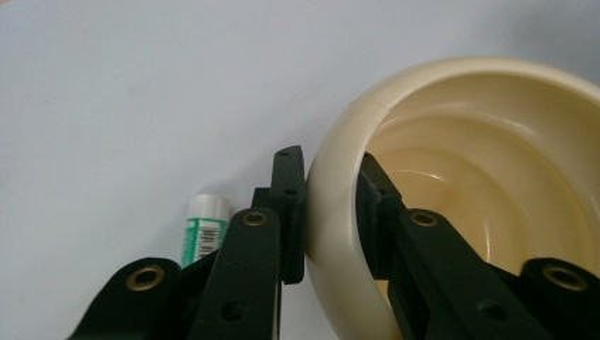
Q: Determine whether the point at [394, 65] is positioned at a distance of less than 540 millimeters from the camera. True or false?
A: true
Q: how much behind the point at [228, 216] is the point at [316, 58]
(Unit: millimeters)
A: 55
Q: Find the depth of the point at [106, 97]. (Unit: millimeters)
A: 232
Q: Between the point at [77, 233] and the point at [140, 80], which is at greater depth?
A: point at [140, 80]
Q: Let me check the distance from the point at [316, 58] to the point at [394, 65]. (Unit: millimeters)
A: 65
Q: How far back from the lens is the point at [167, 128]? (Unit: millimeters)
A: 225
Q: What distance is there between the point at [140, 80] and the point at [77, 233]? (Unit: millimeters)
A: 120
